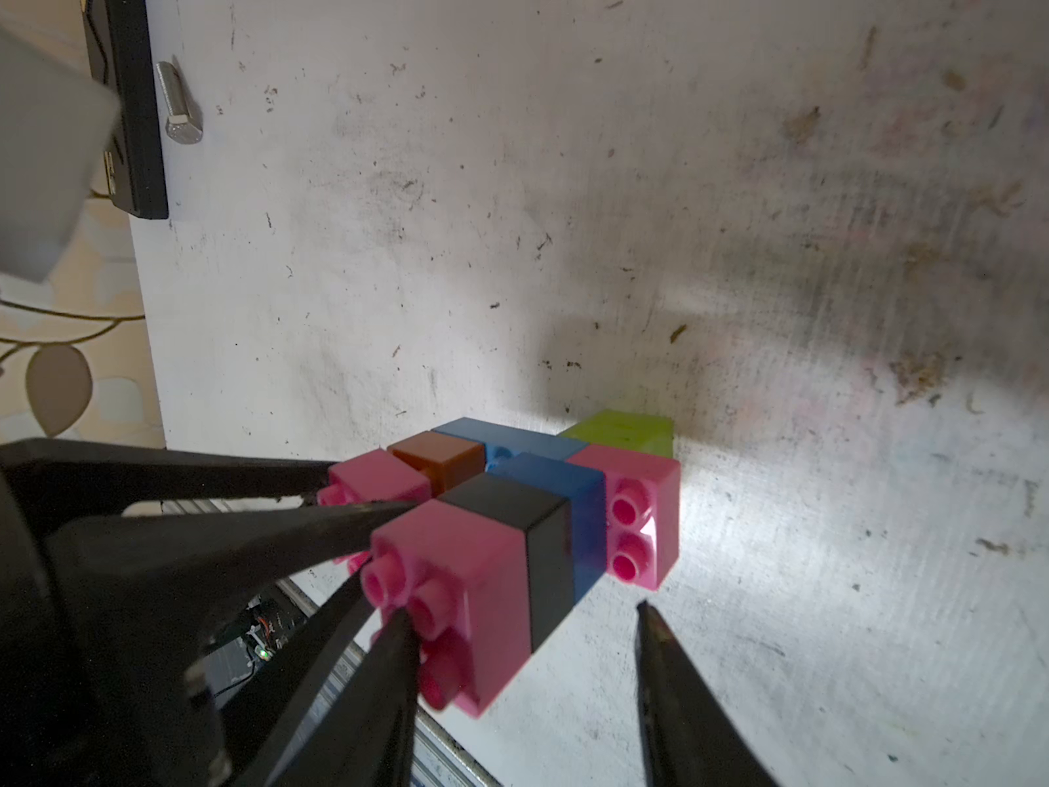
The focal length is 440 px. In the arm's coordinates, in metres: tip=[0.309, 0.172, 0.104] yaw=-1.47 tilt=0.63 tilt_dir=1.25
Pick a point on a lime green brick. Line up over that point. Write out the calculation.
Lime green brick: pixel (621, 433)
Where the gripper would land: (620, 532)
Error right in the image: about -0.016 m
Error up in the image: about 0.017 m
Image right, in the arm's axes = (cos(yaw), sin(yaw)) = (cos(-1.47), sin(-1.47)) = (0.101, -0.995)
Image up, in the arm's axes = (-sin(yaw), cos(yaw)) = (0.995, 0.101)
Move = error right * image right + error up * image up = -0.016 * (0.101, -0.995) + 0.017 * (0.995, 0.101) = (0.015, 0.018) m
Target = tip + move = (0.309, 0.172) + (0.015, 0.018) = (0.324, 0.190) m
Length of the move = sqrt(0.015^2 + 0.018^2) = 0.023 m
Already lined up (within 0.02 m)? 0.023 >= 0.02, so no
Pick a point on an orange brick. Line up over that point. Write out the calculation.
Orange brick: pixel (435, 453)
Where the gripper would land: (620, 532)
Error right in the image: about -0.069 m
Error up in the image: about 0.012 m
Image right, in the arm's axes = (cos(yaw), sin(yaw)) = (cos(-1.47), sin(-1.47)) = (0.101, -0.995)
Image up, in the arm's axes = (-sin(yaw), cos(yaw)) = (0.995, 0.101)
Move = error right * image right + error up * image up = -0.069 * (0.101, -0.995) + 0.012 * (0.995, 0.101) = (0.005, 0.070) m
Target = tip + move = (0.309, 0.172) + (0.005, 0.070) = (0.314, 0.242) m
Length of the move = sqrt(0.005^2 + 0.070^2) = 0.070 m
Already lined up (within 0.02 m)? 0.070 >= 0.02, so no
